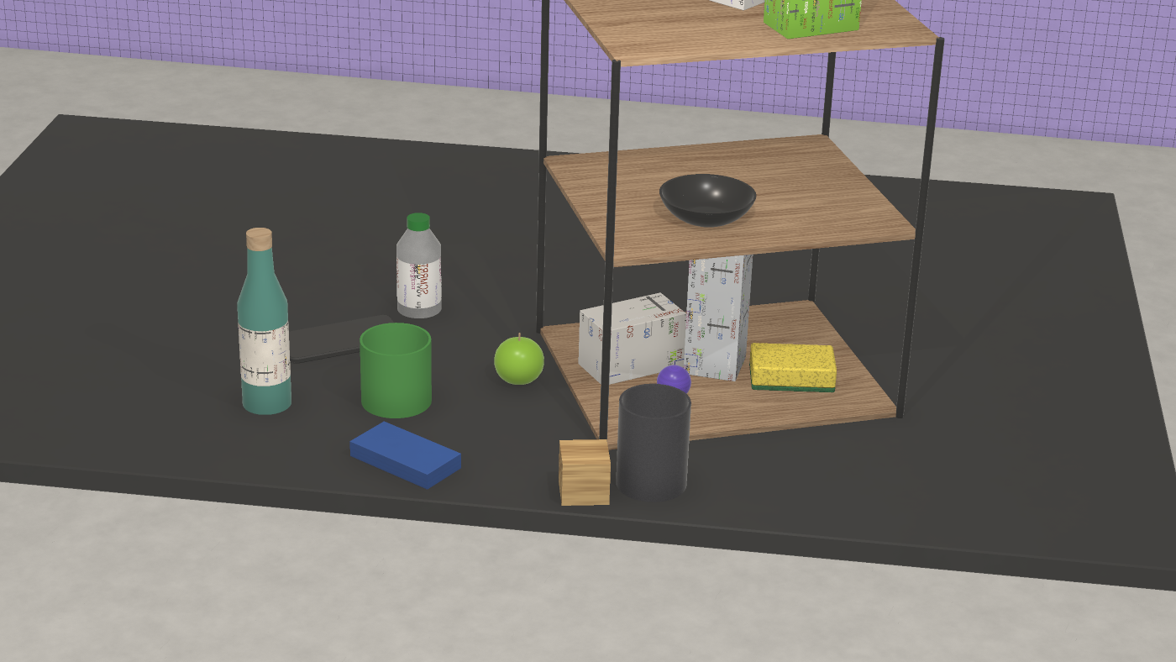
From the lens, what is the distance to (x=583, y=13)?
8.106 feet

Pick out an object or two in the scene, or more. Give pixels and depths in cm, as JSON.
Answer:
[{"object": "bottle", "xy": [418, 270], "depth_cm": 282.4}, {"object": "ball", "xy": [675, 377], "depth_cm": 263.9}]

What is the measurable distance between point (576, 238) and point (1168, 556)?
1.04 m

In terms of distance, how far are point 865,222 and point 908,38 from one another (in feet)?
0.81

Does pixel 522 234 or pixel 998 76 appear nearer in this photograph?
pixel 522 234

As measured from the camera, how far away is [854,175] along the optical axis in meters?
2.69

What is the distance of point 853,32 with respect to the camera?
2.44 m

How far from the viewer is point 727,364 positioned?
2.70m

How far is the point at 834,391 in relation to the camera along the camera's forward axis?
8.827 feet

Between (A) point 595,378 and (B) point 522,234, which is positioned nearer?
(A) point 595,378

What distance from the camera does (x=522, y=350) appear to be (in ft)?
8.76

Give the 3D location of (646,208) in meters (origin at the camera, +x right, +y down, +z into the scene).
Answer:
(0.070, -0.147, 2.582)

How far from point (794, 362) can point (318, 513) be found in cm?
157.5

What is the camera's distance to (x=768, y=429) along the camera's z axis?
2.61 m

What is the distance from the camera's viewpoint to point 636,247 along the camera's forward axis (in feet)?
8.15

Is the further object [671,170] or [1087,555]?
[671,170]

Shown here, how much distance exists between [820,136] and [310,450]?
31.07 inches

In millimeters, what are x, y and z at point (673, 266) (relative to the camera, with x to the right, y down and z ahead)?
(120, -90, 3018)
